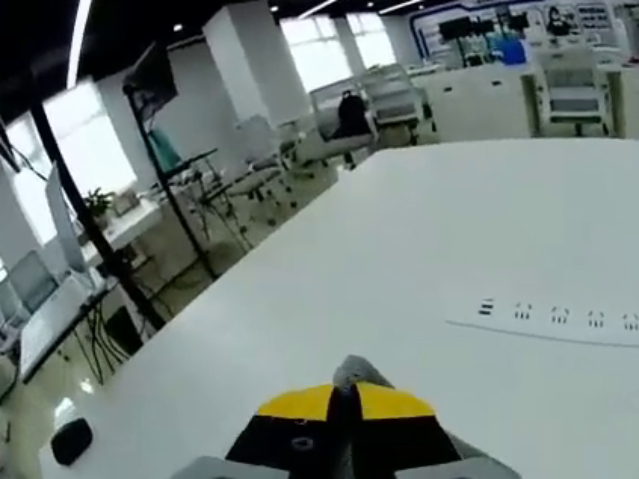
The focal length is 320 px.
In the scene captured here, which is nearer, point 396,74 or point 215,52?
point 396,74

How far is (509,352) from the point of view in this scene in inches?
9.85

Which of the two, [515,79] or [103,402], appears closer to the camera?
[103,402]

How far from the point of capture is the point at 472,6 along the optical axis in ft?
14.41

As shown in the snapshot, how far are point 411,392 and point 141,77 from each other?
6.156 ft

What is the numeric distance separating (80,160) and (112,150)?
50.9cm

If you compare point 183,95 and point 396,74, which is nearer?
point 396,74

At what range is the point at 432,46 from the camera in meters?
5.31

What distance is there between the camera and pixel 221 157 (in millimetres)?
4661

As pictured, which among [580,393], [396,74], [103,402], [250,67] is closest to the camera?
[580,393]

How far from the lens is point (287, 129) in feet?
11.74

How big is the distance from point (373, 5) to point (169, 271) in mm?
6294

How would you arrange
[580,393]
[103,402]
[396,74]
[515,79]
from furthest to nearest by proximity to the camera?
1. [396,74]
2. [515,79]
3. [103,402]
4. [580,393]

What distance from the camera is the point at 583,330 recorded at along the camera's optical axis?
0.22m

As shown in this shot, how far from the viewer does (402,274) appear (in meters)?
0.42

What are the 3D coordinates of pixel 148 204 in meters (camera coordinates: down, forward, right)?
(-0.264, 2.180, -1.303)

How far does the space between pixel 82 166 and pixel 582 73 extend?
5463 millimetres

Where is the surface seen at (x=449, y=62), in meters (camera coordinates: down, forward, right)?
(-3.185, 4.751, 2.288)

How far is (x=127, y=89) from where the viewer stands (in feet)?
4.60

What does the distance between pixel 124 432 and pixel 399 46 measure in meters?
6.77

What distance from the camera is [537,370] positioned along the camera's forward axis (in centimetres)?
21.9

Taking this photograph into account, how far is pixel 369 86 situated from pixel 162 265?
252.7 centimetres

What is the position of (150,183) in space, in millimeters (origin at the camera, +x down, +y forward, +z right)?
(-806, 4118, -2454)
